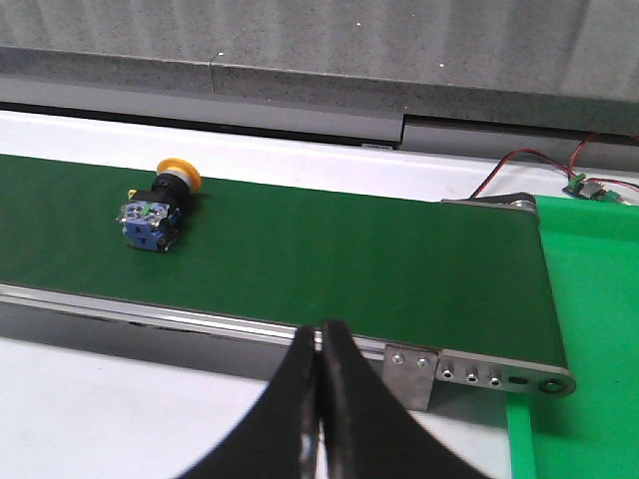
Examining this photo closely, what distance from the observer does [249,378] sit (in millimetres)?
368

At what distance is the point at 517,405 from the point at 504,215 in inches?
5.93

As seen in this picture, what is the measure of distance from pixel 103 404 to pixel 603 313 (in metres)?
0.39

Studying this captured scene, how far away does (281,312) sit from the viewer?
33.0 cm

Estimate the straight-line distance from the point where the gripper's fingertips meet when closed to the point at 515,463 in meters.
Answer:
0.23

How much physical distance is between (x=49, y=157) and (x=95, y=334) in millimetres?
302

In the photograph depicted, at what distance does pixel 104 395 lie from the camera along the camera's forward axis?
356mm

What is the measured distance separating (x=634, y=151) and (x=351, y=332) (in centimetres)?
42.1

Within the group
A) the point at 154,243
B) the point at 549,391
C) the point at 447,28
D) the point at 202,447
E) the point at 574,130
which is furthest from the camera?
the point at 447,28

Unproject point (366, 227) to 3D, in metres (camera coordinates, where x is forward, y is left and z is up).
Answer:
(0.391, -0.040, 0.001)

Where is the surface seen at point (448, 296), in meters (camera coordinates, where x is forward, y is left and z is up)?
(0.338, -0.091, -0.047)

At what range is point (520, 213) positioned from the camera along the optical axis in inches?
15.75

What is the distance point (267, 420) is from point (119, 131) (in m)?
0.63

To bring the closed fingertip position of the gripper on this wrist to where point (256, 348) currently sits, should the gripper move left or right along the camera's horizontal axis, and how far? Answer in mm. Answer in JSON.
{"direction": "left", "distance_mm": 46}

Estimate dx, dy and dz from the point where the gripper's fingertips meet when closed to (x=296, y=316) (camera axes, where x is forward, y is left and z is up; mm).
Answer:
(211, 16, -27)

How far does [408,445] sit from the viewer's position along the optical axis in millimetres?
67

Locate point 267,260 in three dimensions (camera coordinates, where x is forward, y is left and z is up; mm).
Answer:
(366, 37, -25)

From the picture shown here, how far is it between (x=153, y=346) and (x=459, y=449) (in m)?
0.23

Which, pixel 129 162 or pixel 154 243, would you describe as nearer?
pixel 154 243

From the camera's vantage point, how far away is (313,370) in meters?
0.09

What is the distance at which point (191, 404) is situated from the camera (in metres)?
0.35

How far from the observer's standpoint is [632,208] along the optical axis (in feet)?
1.50

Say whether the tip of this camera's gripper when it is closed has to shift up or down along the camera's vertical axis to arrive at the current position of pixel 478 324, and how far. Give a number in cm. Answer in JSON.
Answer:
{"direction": "down", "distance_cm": 3.1}

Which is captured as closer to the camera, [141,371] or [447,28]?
[141,371]

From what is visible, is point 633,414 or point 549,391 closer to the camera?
point 549,391

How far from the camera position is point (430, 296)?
1.108 feet

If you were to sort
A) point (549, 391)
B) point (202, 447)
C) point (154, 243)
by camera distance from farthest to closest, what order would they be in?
point (154, 243) → point (202, 447) → point (549, 391)
